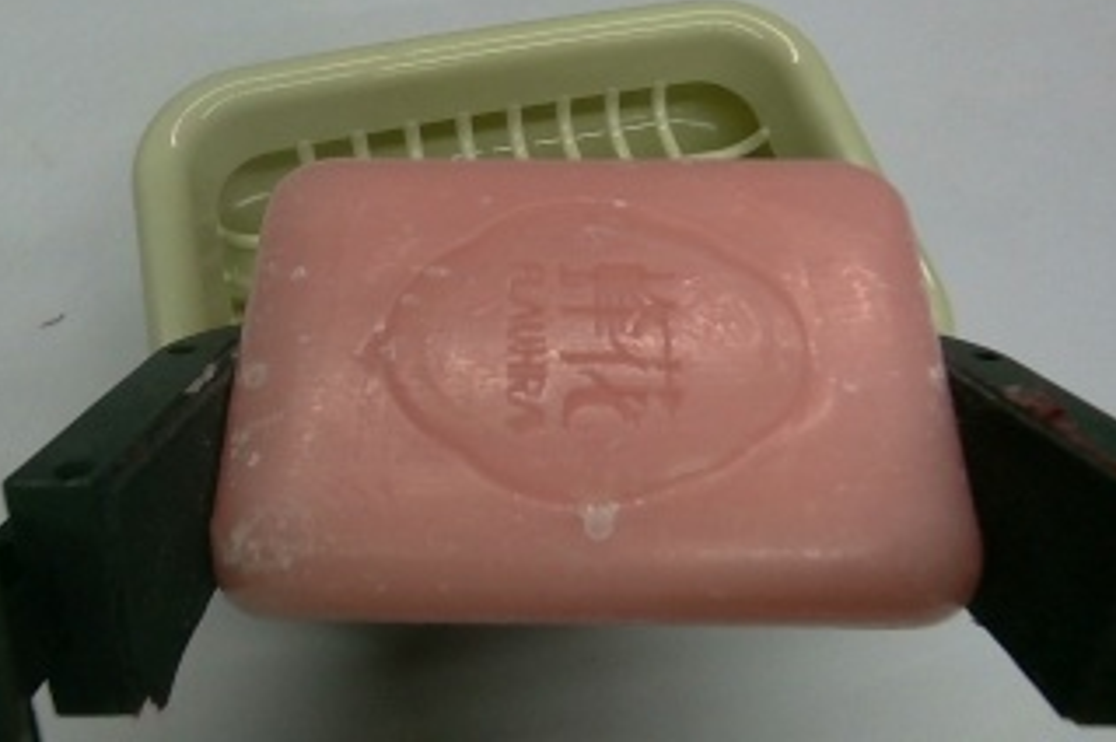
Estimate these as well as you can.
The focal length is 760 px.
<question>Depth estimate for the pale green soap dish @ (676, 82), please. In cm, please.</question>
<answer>Roughly 14.6 cm from the viewpoint.</answer>
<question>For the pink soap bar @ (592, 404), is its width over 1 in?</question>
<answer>Yes</answer>
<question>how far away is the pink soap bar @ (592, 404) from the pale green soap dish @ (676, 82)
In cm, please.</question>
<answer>I'd say 9.5 cm.</answer>
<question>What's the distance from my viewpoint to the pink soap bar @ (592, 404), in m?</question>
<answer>Roughly 0.073 m from the viewpoint.</answer>
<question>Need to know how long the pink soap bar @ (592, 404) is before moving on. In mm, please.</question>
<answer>Roughly 71 mm at its longest.</answer>
